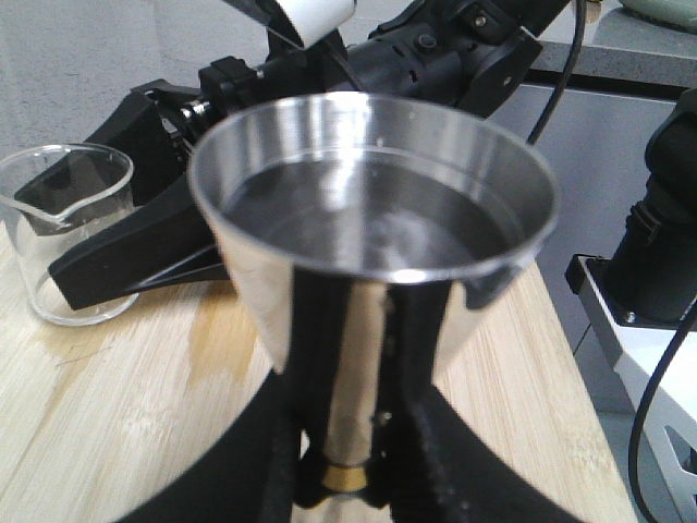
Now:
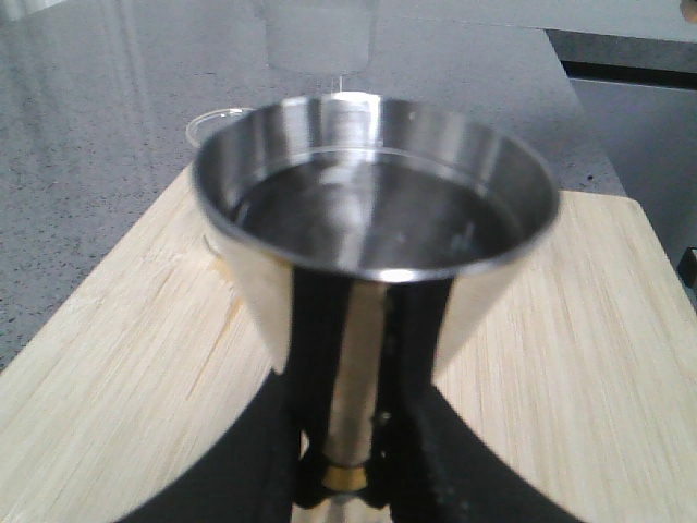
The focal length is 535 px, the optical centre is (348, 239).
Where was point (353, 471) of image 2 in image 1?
moved
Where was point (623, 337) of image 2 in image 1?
[501, 393]
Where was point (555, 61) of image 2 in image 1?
hidden
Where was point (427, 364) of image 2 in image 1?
on the gripper
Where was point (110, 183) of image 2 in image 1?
out of view
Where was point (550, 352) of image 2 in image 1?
hidden
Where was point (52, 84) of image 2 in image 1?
out of view
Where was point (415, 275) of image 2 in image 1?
moved
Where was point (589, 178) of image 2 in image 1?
hidden
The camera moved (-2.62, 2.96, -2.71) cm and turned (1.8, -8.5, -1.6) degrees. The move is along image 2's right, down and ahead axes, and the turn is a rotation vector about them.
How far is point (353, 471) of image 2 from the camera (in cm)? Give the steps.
Same point in image 1: it moved, so can't triangulate
Estimated depth ≈ 8.7 cm
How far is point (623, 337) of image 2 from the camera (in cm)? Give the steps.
Same point in image 1: (501, 393)
Lens distortion: small
Corrected for the turn = (501, 393) rotated by (-1.8, 8.5, 1.6) degrees = (588, 426)
Disparity in y = 426 − 337 = 89 px
Pixels from centre = 426 − 239 = 187 px
Depth = (focal length × move down − pixels from centre × move ahead) ÷ disparity = (535 × 2.96 − 187 × (-2.71)) ÷ 89 = (1583.6 − (-506.77)) ÷ 89 = 2090.37 ÷ 89 = 23.5 cm
